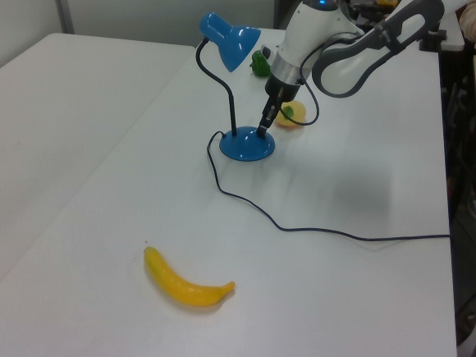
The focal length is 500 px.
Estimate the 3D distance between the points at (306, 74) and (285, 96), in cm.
7.1
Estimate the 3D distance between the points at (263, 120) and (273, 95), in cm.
6.1
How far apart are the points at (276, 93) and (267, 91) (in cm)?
2.7
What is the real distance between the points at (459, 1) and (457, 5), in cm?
0.8
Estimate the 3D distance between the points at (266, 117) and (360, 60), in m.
0.273
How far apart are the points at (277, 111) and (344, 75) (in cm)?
24.6
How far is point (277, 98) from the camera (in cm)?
111.3
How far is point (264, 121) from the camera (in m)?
1.141
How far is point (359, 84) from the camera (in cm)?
94.8
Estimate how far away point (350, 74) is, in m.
0.932
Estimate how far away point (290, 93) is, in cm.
110.5
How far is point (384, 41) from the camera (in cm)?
89.4
